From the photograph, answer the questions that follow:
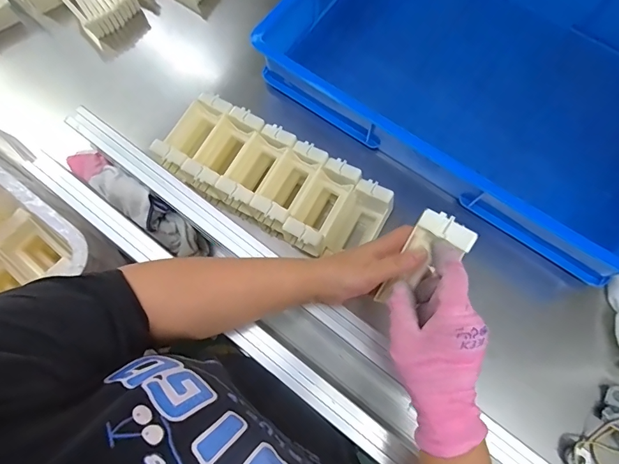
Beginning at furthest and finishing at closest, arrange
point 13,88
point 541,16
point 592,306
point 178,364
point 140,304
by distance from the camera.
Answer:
point 13,88 > point 541,16 > point 592,306 > point 140,304 > point 178,364

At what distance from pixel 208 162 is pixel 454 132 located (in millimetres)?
391

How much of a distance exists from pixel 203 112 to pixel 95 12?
325 millimetres

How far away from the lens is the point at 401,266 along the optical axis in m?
0.347

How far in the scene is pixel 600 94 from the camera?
0.648 m

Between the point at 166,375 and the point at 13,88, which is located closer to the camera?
the point at 166,375

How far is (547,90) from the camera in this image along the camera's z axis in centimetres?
65.9

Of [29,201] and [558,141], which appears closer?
[29,201]

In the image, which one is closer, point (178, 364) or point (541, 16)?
point (178, 364)

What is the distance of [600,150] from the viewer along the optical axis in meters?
0.618

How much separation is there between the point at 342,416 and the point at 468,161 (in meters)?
0.437

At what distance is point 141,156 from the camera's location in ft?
1.614

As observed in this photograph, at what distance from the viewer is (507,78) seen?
664mm

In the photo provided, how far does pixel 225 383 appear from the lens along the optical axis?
311 millimetres

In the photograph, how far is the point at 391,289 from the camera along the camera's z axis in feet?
1.137

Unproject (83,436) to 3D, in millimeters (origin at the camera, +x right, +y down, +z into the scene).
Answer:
(-115, 105, 204)

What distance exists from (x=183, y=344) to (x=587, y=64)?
752mm

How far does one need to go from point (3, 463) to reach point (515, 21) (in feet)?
2.735

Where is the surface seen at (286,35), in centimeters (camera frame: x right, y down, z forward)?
(-3.6, -30.4, 61.6)

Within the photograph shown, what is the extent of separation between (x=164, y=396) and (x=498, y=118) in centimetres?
63.9

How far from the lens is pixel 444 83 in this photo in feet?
2.170

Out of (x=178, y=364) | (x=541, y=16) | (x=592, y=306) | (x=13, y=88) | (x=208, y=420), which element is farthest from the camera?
(x=13, y=88)

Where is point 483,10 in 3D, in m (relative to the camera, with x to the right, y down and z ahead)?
(0.297, -0.378, 0.680)
